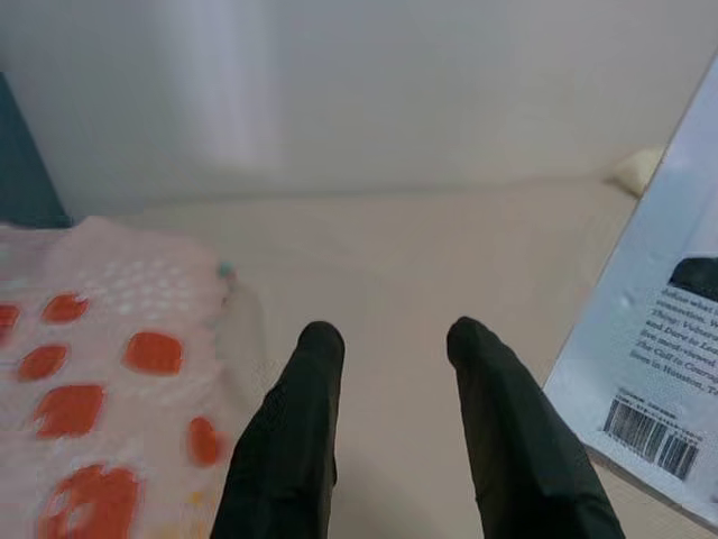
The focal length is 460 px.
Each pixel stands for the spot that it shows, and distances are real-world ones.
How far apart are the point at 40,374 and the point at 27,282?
15.4 centimetres

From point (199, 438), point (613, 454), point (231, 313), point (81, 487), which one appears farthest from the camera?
point (231, 313)

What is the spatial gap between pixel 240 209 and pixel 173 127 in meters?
0.206

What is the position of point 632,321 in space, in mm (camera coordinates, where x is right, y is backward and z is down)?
(94, -157, 18)

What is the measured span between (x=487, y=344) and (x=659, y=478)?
0.297 feet

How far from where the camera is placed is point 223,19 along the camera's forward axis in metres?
0.833

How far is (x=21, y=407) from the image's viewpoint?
401 mm

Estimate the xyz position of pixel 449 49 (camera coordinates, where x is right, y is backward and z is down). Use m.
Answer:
(0.179, -0.916, -0.441)

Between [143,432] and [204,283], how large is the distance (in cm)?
26.1

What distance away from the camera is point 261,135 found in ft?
3.114

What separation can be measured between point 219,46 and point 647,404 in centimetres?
91.6

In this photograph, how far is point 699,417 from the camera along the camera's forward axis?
137 millimetres

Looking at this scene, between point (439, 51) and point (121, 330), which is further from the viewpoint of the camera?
point (439, 51)

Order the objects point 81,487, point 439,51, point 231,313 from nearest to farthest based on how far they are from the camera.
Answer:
point 81,487 < point 231,313 < point 439,51

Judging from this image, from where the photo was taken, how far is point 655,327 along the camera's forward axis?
15.3cm

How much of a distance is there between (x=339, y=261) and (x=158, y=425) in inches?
18.42

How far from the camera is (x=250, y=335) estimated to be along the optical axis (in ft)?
2.253

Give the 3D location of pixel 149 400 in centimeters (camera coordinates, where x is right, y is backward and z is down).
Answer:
(-20.3, -44.2, 12.6)

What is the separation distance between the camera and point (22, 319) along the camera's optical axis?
0.481 metres

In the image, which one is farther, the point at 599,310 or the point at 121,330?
the point at 121,330

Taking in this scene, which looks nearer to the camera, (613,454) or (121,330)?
(613,454)

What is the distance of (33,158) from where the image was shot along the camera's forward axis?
33.36 inches

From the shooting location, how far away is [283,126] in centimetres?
94.8
